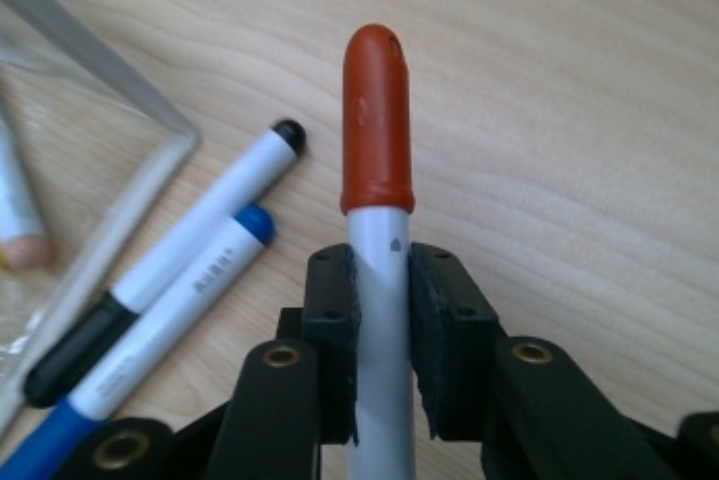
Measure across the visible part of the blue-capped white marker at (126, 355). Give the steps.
Actual size: about 1.4 cm
Endpoints: (115, 346), (146, 374)
Size in the image = sqrt((146 - 115)^2 + (374 - 346)^2) = 42 px
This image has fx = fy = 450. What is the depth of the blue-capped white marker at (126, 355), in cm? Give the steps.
Depth = focal length * actual size / size in the image = 450 * 1.4 / 42 = 15.0 cm
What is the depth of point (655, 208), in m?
0.157
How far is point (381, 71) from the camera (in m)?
0.100
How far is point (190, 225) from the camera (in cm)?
16.1
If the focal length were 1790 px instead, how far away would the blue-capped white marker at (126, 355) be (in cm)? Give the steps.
Depth = focal length * actual size / size in the image = 1790 * 1.4 / 42 = 59.7 cm
